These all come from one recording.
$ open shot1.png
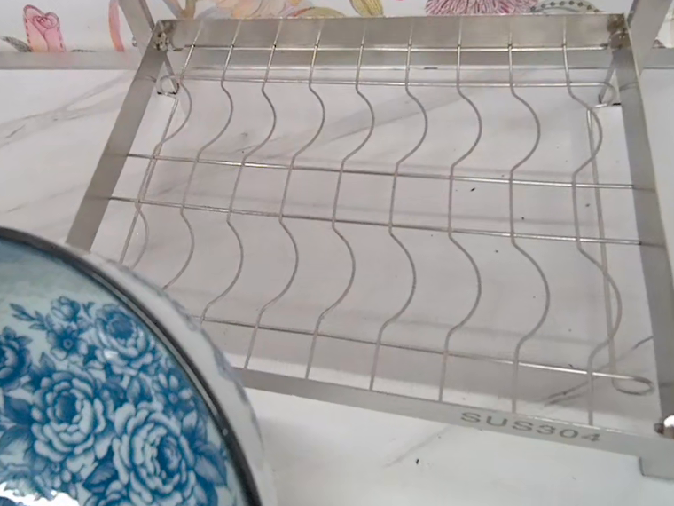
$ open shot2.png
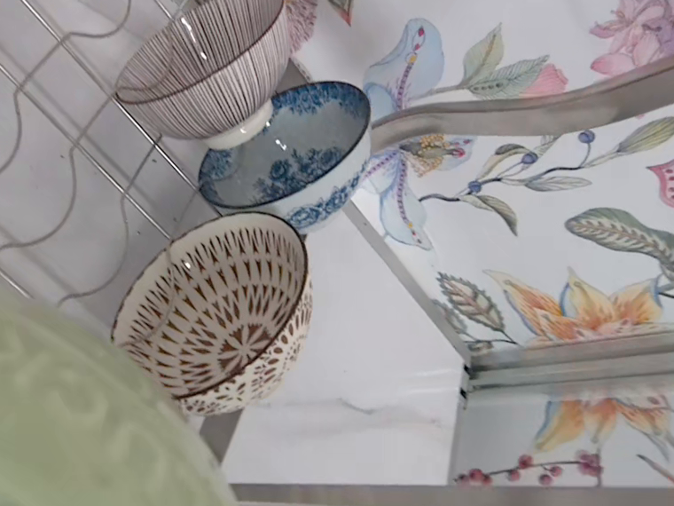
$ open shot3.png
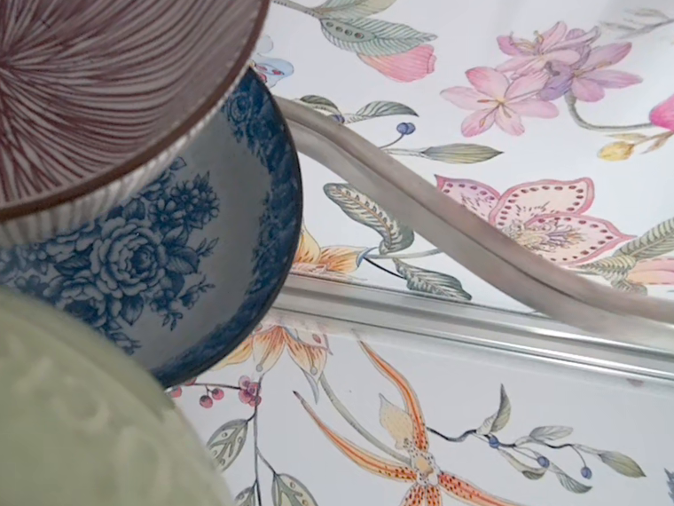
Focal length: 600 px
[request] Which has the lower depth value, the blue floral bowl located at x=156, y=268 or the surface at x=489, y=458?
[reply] blue floral bowl located at x=156, y=268
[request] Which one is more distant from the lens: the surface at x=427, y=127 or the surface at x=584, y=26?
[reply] surface at x=427, y=127
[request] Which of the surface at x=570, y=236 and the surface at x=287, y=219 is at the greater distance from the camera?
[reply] surface at x=570, y=236
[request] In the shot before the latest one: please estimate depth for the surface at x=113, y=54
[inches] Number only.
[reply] 13.3
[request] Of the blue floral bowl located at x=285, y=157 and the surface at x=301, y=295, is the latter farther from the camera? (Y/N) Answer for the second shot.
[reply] N
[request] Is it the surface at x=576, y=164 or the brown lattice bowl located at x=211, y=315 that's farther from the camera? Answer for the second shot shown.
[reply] surface at x=576, y=164
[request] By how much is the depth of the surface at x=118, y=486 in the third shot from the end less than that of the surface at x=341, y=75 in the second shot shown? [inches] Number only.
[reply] 14.9
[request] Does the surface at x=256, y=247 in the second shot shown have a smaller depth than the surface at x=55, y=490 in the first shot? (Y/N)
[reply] N
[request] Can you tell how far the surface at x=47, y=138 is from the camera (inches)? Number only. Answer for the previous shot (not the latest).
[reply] 11.6
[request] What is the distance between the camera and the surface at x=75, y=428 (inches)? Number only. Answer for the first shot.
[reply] 6.1
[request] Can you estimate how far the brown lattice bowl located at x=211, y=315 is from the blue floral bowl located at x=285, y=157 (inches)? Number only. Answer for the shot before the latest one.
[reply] 5.3
